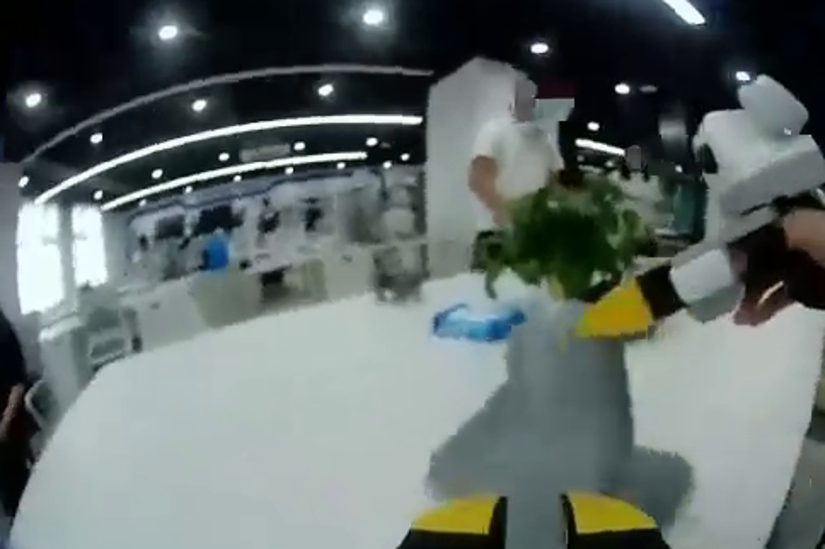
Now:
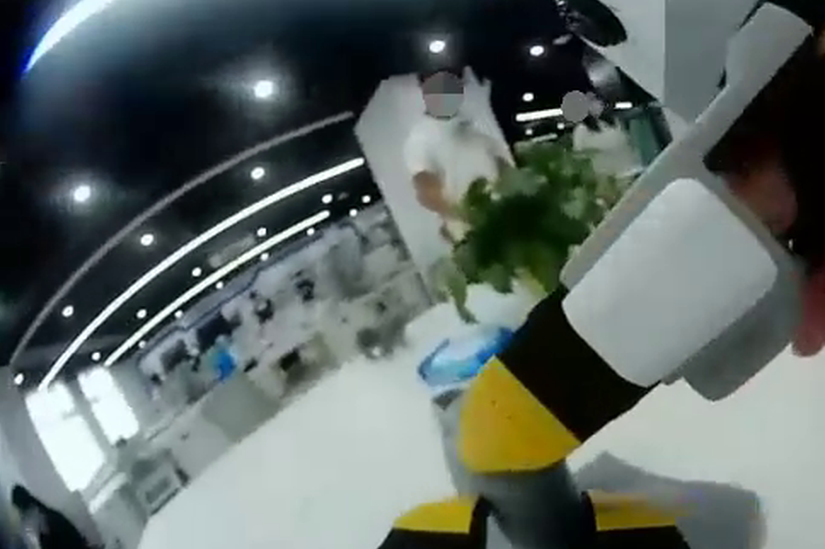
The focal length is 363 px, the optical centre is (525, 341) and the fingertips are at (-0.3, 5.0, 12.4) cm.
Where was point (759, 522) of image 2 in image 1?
[691, 485]
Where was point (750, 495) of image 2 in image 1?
[686, 465]
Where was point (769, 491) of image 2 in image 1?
[702, 458]
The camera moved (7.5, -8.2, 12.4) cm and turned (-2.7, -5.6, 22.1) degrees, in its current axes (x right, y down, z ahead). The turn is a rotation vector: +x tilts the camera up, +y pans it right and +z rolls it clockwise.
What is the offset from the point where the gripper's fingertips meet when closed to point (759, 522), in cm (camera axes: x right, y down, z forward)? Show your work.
In image 1: (691, 485)
Lens distortion: too large to triangulate
Estimated depth ≈ 19.0 cm
Right of the camera ≈ 16.3 cm
Down from the camera ≈ 12.6 cm
From the fingertips = (right, down, depth) - fingertips = (16.3, 12.6, 19.0) - (-0.3, 5.0, 12.4) = (16.6, 7.6, 6.6) cm
Between the fingers? no
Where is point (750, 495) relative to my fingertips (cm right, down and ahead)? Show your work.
In image 1: (686, 465)
Lens distortion: too large to triangulate
Estimated depth ≈ 21.3 cm
Right of the camera ≈ 16.7 cm
Down from the camera ≈ 11.4 cm
From the fingertips = (right, down, depth) - fingertips = (16.7, 11.4, 21.3) - (-0.3, 5.0, 12.4) = (17.0, 6.4, 8.9) cm
Between the fingers? no
